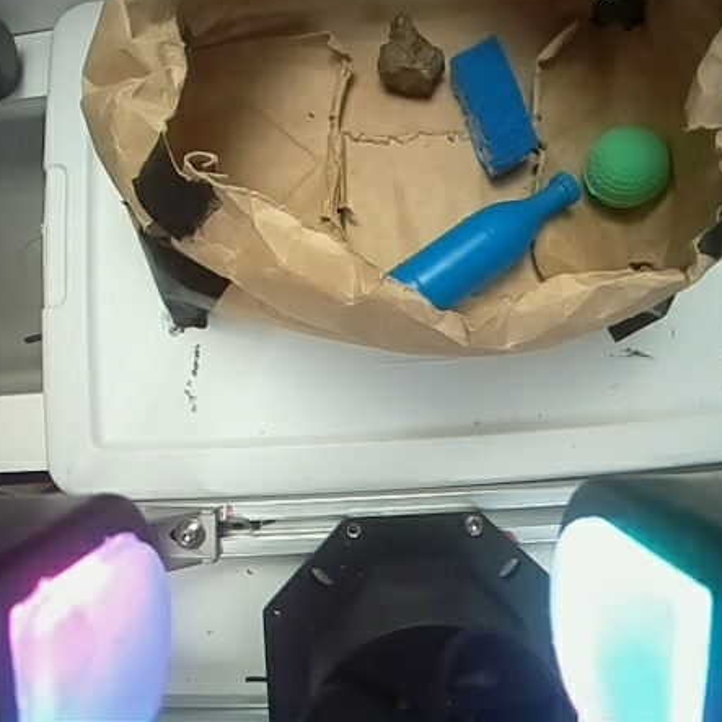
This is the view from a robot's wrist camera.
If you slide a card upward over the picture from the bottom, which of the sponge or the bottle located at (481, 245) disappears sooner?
the bottle

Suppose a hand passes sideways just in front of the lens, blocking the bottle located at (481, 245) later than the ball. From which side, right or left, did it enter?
right

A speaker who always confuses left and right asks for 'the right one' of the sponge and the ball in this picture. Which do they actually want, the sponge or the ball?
the sponge

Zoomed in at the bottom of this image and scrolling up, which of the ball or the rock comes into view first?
the ball

